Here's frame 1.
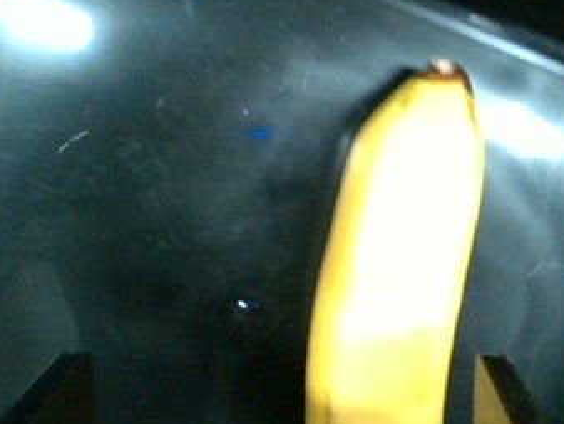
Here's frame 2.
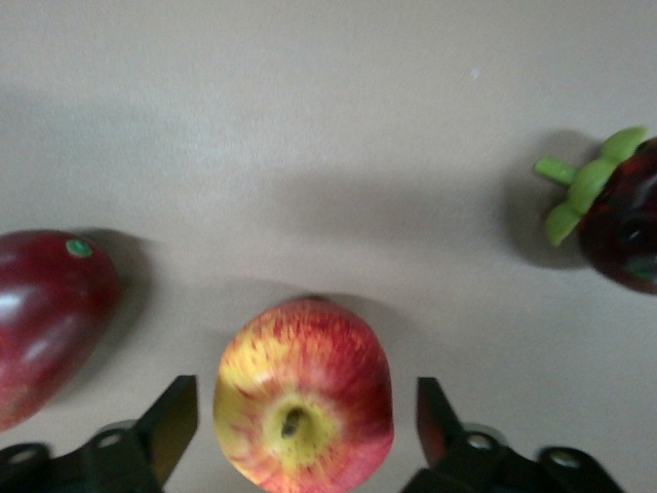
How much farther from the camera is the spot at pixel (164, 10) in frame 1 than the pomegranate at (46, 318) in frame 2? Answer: 3.6cm
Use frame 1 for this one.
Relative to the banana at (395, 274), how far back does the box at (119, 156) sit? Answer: ~3.5cm
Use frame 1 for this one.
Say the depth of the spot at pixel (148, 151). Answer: ~19.4cm
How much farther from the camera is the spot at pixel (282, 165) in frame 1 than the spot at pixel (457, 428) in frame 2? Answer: 7.8cm
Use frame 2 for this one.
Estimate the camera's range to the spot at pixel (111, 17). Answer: ~17.9cm
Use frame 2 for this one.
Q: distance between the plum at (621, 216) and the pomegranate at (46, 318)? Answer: ~22.0cm
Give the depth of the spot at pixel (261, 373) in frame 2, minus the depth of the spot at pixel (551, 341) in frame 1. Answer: -6.2cm
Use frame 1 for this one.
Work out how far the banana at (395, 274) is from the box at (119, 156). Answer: ~8.9cm
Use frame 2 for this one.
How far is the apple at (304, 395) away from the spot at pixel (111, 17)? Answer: ~18.5cm
